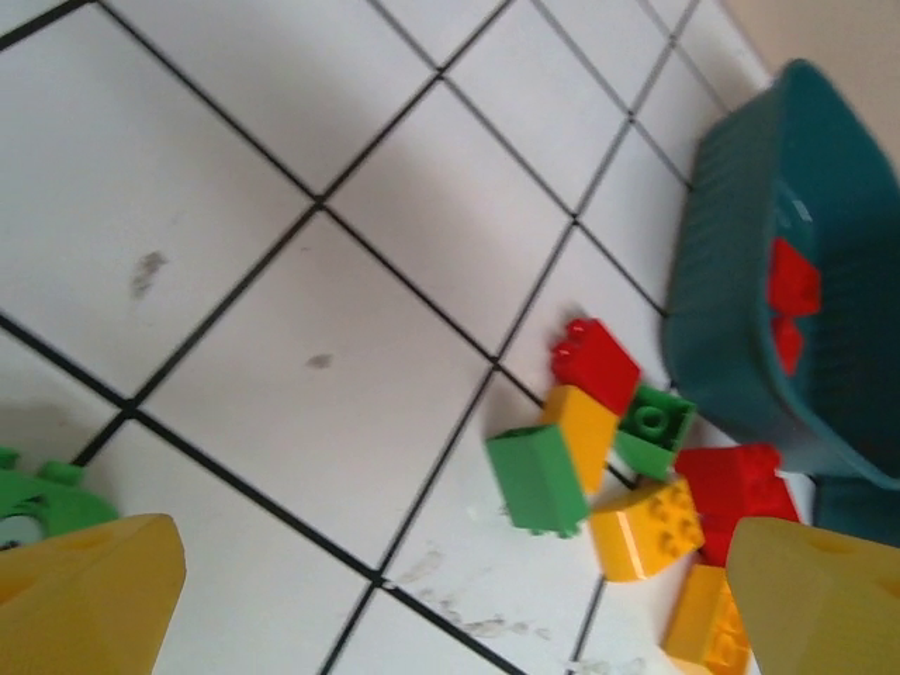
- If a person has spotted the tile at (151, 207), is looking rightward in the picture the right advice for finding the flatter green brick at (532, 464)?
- Yes.
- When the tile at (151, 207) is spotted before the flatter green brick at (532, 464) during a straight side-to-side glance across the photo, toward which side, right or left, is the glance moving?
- Right.
